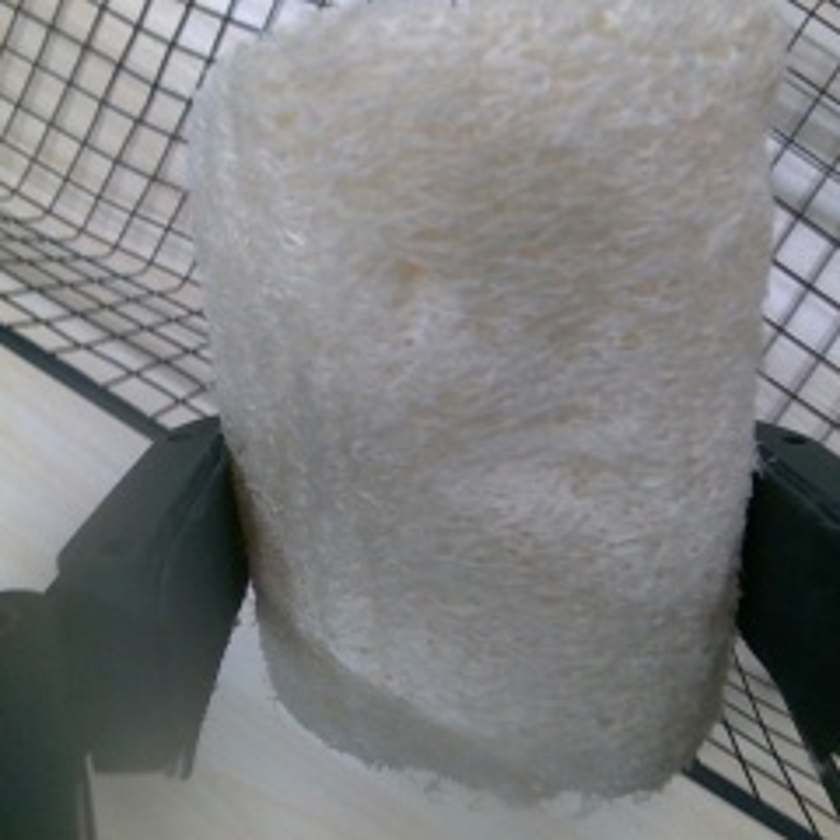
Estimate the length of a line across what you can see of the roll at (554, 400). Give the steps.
Physical size ≈ 5.3 cm
Endpoints: (218, 400), (754, 400)
Apparent size = 754 − 218 = 536 px
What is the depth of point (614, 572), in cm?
7.2
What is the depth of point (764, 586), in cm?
8.4
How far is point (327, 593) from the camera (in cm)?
8.0
